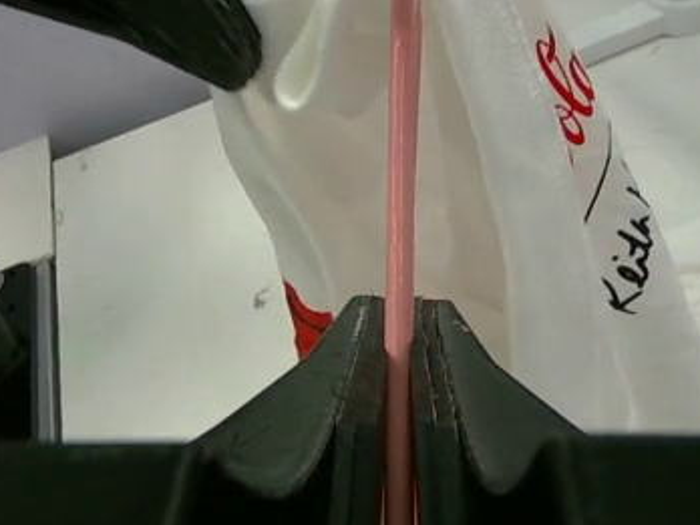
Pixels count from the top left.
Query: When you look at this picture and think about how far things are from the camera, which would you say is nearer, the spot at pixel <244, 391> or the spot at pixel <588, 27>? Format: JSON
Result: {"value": "spot at pixel <244, 391>"}
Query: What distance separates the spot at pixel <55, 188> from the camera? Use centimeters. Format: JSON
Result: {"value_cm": 70.3}
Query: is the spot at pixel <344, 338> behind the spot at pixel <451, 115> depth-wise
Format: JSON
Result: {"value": false}
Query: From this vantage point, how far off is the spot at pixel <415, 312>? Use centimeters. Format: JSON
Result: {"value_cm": 13.3}
